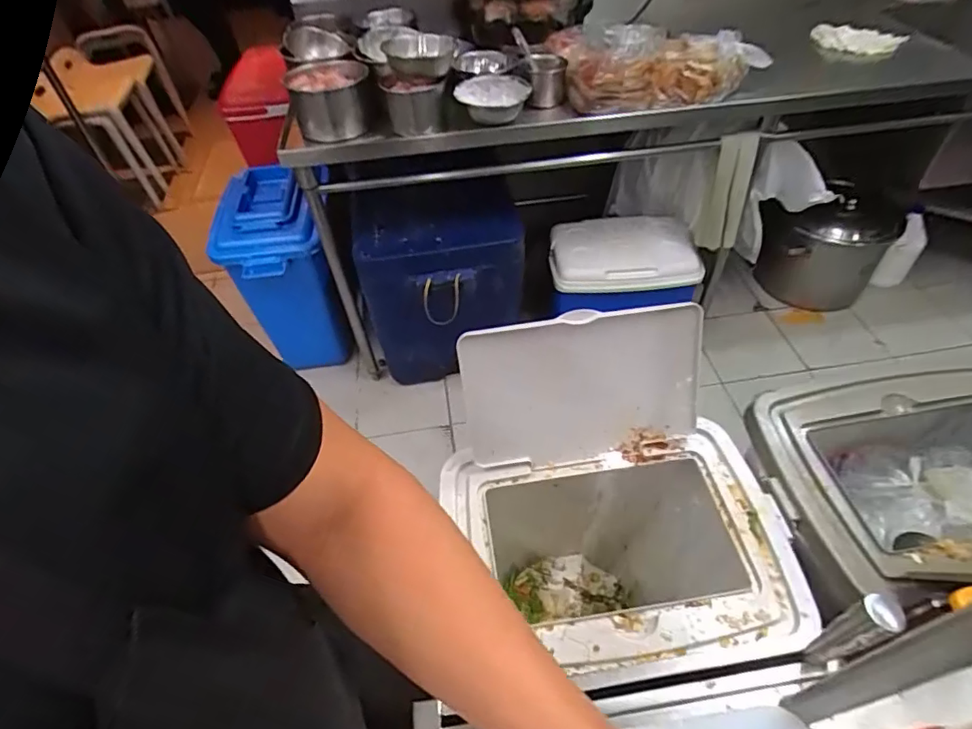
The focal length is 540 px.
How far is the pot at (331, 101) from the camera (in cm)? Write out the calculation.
Endpoints: (283, 84), (368, 84)
Physical span ≈ 20.1 cm
Span in pixels = 368 − 283 = 85 px
Depth = focal length × physical span / span in pixels = 540 × 20.1 / 85 = 127.7 cm
